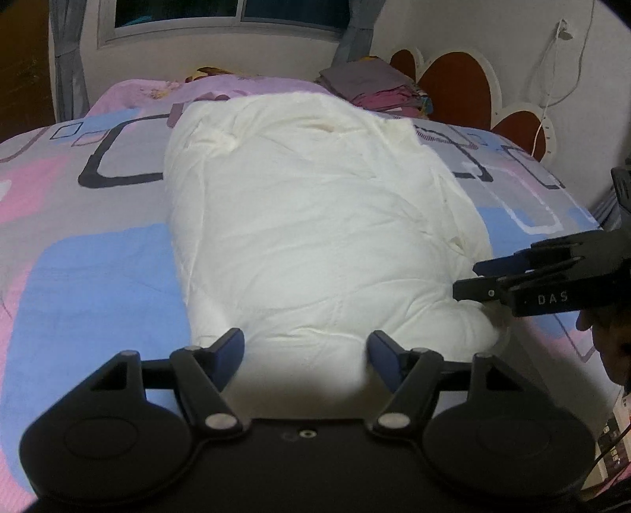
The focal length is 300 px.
Operator: What depth would a depth sensor at the camera report for point (x=265, y=26)?
Robot: Roughly 139.4 cm
Operator: how about the bed near (x=90, y=276), is it farther than 14 cm from the camera
Robot: Yes
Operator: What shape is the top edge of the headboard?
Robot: It is scalloped, with a row of rounded curves.
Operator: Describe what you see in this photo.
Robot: A white padded item lies on a bed covered with a colourful sheet in blue, pink and grey. Black gripper parts are in the foreground, and another gripper reaches in from the right. Behind the bed are a window with grey curtains, some folded fabrics and a scalloped headboard.
Operator: Report the depth value at point (x=269, y=68).
Robot: Roughly 160.8 cm
Operator: Pick the farther one: point (x=495, y=58) or point (x=210, y=153).
Robot: Point (x=495, y=58)
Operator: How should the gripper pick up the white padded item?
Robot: Pinch an edge and lift gently.
